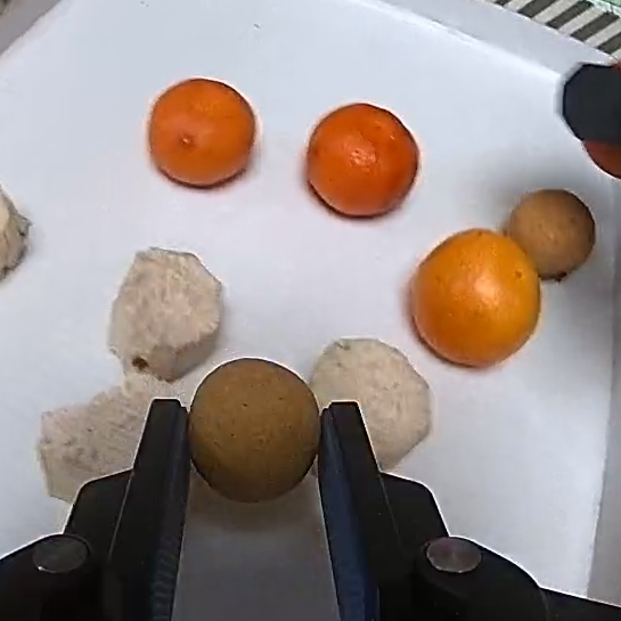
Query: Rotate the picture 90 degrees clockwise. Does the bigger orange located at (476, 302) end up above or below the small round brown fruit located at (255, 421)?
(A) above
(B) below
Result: B
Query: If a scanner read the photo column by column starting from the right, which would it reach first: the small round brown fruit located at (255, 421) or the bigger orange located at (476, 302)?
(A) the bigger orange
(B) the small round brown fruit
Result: A
